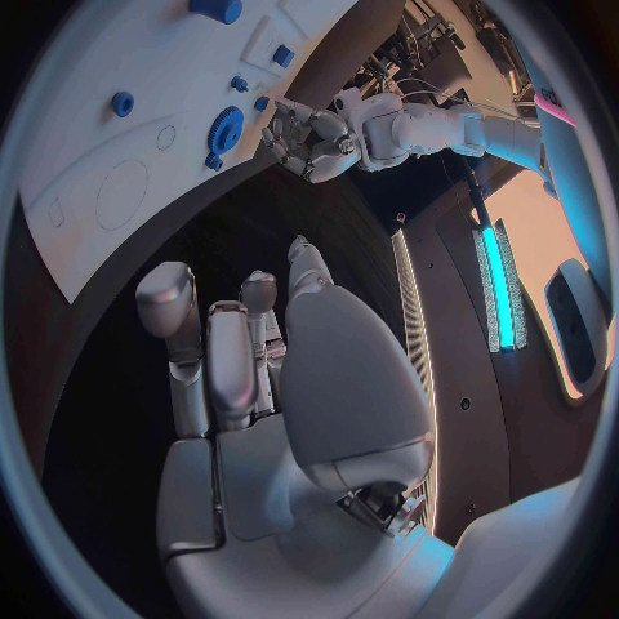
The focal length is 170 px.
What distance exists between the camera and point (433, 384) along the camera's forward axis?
42.54 inches

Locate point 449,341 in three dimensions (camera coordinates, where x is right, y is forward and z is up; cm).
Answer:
(118.3, 112.2, -20.7)

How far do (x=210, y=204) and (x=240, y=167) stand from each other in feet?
0.33

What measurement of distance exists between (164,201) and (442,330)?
5.687 feet

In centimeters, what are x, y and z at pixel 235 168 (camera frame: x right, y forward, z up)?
(-15.5, 32.4, 25.4)

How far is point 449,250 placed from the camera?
142.9cm

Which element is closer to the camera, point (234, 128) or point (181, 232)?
point (234, 128)

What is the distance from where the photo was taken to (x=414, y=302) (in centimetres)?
155.6

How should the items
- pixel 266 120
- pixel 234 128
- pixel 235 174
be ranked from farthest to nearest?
pixel 235 174, pixel 266 120, pixel 234 128

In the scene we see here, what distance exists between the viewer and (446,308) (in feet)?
4.08

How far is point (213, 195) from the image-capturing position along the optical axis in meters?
0.32

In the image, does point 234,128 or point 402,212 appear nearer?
point 234,128

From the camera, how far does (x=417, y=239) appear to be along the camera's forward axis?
1893 millimetres

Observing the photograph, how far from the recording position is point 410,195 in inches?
78.75

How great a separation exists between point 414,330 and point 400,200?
1.58 meters

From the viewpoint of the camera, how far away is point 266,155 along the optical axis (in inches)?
16.66

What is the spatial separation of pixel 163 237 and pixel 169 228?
1.7cm

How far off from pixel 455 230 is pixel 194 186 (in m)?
2.30

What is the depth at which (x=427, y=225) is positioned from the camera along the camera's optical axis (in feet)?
6.00

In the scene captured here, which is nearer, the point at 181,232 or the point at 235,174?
the point at 181,232

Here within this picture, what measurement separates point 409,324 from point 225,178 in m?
1.66

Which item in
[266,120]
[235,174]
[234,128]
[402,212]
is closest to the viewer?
[234,128]

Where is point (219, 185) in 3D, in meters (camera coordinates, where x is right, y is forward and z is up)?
(-0.184, 0.316, 0.217)
